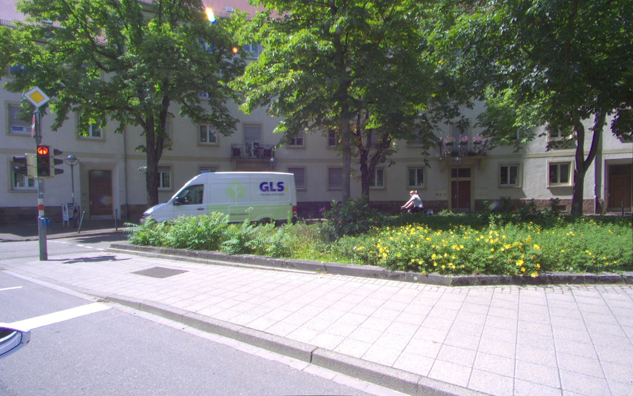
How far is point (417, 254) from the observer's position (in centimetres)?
536

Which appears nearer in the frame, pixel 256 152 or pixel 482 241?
pixel 482 241

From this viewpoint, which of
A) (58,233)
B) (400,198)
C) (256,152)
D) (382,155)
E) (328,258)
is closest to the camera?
(328,258)

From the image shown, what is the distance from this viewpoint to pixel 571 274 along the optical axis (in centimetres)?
481

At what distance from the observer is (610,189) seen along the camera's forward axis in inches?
843

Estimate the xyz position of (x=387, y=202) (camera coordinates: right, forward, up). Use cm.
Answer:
(534, 2432, 9)

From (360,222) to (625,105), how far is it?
8.13 m

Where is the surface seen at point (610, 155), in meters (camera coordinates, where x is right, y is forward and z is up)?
(18.87, 20.81, 3.00)

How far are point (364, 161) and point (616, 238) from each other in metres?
15.4

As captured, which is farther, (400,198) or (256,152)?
(400,198)

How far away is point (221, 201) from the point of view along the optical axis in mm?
12230

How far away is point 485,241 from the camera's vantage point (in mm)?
5387

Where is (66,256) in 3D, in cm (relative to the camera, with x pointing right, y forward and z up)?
(-719, 930, -145)

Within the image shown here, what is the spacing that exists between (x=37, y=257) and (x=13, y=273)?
7.52 ft

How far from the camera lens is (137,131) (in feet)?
68.2

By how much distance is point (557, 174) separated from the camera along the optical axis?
2597 centimetres

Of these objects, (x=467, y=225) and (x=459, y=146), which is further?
(x=459, y=146)

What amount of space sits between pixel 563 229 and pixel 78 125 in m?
23.6

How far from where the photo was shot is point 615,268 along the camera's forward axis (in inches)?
191

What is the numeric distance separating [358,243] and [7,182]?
21082 mm

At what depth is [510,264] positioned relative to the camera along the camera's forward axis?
4.77m

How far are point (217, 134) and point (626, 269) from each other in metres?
22.1

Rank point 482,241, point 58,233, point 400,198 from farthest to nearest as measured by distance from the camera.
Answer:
1. point 400,198
2. point 58,233
3. point 482,241
